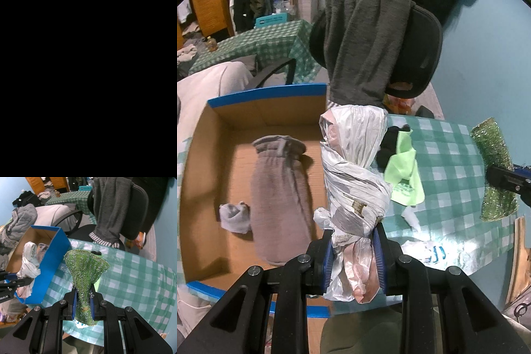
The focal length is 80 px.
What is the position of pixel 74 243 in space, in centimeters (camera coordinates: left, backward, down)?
(6.1, -37.5, -10.3)

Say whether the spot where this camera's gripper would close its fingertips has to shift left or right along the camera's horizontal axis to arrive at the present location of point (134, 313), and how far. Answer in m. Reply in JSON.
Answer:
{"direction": "right", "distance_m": 0.049}

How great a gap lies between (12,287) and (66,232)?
0.664 metres

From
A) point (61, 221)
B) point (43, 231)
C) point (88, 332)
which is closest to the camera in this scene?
point (88, 332)

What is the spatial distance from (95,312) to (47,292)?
313mm

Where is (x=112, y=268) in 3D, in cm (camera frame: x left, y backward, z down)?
(-9.3, -31.2, 1.2)

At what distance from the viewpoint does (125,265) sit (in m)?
0.309

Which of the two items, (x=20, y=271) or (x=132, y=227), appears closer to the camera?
(x=20, y=271)

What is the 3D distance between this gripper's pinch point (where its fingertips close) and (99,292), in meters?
0.178

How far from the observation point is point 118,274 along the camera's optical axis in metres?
0.301

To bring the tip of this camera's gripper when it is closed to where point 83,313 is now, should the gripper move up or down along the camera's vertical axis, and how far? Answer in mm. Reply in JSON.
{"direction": "down", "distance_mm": 30}

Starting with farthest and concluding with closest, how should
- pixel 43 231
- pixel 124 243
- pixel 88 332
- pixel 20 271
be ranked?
pixel 124 243 > pixel 43 231 > pixel 88 332 > pixel 20 271

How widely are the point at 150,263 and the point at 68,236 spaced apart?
2.091ft

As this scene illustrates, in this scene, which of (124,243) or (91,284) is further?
(124,243)

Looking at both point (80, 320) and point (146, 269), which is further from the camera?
point (146, 269)

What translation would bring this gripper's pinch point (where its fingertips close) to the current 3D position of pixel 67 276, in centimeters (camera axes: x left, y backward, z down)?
(7.6, -19.7, 0.9)

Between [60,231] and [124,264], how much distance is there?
0.273m

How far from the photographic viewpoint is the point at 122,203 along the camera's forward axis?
1.195 feet

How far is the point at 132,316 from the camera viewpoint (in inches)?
2.19

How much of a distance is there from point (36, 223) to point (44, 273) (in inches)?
40.96

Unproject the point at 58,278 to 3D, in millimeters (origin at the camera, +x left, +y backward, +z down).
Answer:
(125, -328, 55)

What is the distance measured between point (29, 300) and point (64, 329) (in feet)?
0.578

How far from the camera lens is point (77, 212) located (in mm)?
599

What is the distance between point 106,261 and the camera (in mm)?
326

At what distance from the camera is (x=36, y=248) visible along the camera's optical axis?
155mm

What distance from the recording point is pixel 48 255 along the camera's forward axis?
26.2 cm

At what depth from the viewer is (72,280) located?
319 mm
